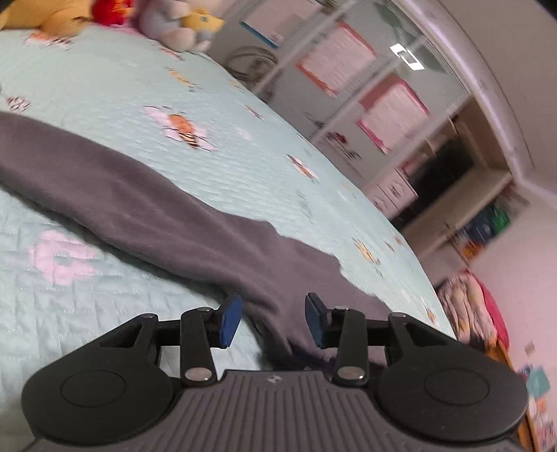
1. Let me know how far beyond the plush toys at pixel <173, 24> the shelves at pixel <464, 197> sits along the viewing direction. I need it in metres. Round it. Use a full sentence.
The extra depth of the shelves at pixel <464, 197> over the plush toys at pixel <173, 24> is 1.8 meters.
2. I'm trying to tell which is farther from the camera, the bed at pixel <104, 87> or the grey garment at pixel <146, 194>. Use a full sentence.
Of the two, the bed at pixel <104, 87> and the grey garment at pixel <146, 194>, the farther is the bed.
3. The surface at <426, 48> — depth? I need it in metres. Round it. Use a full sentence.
The depth of the surface at <426, 48> is 1.6 meters.
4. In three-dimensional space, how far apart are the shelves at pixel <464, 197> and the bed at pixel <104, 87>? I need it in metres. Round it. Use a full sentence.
The bed at pixel <104, 87> lies at a distance from the shelves at pixel <464, 197> of about 3.4 meters.
